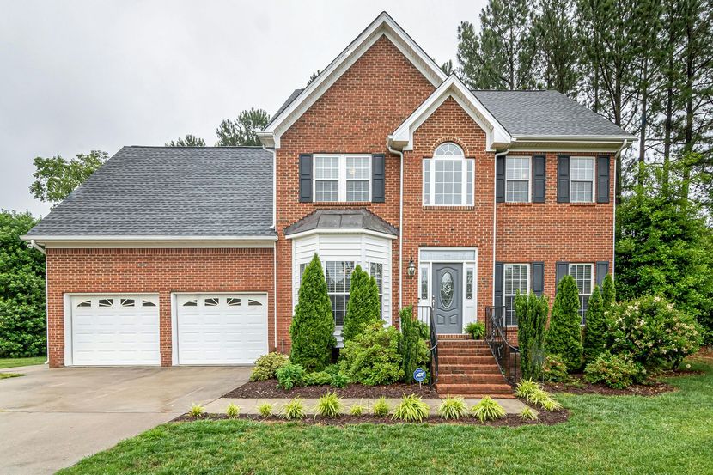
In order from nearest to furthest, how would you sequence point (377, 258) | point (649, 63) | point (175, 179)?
point (377, 258) < point (175, 179) < point (649, 63)

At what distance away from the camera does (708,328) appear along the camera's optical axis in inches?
485

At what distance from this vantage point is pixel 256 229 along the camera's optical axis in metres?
11.2

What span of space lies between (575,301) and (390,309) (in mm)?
4786

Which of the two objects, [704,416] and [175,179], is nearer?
[704,416]

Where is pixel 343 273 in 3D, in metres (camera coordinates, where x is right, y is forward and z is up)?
(-0.36, 10.08, -0.97)

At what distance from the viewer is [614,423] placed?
20.9 ft

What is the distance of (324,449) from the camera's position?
17.3 ft

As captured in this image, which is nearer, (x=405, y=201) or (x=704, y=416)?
(x=704, y=416)

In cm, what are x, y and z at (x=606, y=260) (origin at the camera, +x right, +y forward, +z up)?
(738, 1100, -68)

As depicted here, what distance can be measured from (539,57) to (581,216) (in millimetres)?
12807

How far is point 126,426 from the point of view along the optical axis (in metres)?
6.31

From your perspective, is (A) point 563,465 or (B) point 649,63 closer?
(A) point 563,465

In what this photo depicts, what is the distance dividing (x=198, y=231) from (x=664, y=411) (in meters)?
11.8

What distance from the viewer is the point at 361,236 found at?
992 cm

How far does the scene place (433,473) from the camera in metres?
4.66

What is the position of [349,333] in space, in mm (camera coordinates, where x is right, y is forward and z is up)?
(-180, 9172, -2366)

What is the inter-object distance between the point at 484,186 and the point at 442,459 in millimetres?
7293

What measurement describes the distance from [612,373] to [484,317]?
307cm

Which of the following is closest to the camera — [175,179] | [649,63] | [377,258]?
[377,258]

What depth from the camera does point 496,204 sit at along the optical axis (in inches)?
431

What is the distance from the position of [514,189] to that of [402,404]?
737 centimetres

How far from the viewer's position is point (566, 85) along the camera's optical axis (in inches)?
759
